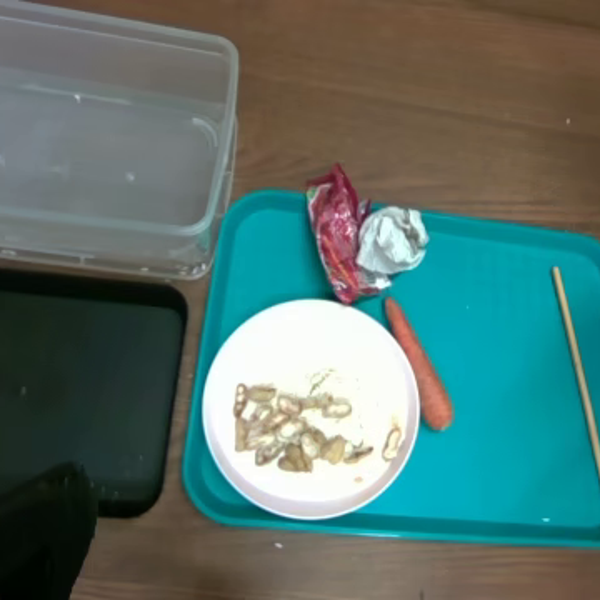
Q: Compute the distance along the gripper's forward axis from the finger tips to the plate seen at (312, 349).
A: ~35.1cm
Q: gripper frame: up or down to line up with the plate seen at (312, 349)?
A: Down
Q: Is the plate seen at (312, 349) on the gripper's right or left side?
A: Left
